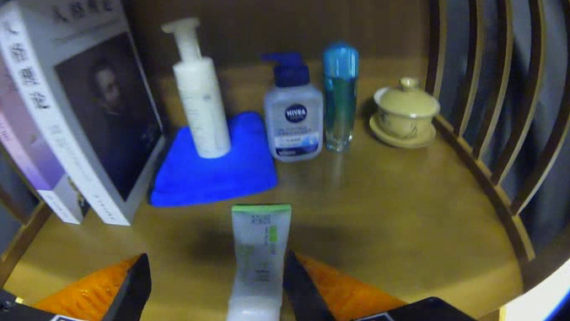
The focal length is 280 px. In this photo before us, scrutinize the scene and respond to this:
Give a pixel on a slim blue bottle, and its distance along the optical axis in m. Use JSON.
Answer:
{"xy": [341, 93], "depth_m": 0.282}

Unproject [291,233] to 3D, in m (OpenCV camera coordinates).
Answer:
(0.008, 0.077, 0.248)

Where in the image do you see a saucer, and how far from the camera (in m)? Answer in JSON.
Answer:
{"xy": [408, 144], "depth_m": 0.319}

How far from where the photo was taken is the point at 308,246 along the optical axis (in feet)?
0.77

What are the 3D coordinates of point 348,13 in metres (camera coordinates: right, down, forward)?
(0.095, -0.213, 0.307)

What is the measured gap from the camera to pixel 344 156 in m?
0.33

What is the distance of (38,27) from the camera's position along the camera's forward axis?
0.387 feet

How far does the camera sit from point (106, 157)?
21.9 cm

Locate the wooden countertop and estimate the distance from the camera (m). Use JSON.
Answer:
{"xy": [408, 225], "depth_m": 0.244}

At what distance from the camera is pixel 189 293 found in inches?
7.71

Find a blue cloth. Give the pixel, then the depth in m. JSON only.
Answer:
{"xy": [214, 169], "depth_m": 0.293}

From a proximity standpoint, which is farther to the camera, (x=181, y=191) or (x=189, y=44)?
(x=181, y=191)

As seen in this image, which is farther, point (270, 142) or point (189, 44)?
point (270, 142)

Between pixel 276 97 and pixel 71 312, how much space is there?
10.12 inches

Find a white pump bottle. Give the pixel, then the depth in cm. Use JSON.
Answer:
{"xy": [199, 90], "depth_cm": 26.5}

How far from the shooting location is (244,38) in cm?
32.5

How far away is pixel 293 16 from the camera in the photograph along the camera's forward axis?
1.013 feet

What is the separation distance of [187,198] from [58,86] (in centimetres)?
18.0

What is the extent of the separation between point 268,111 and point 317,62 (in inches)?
5.34

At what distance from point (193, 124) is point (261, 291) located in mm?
214

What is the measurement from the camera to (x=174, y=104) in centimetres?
37.5

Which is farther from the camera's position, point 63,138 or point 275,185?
point 275,185
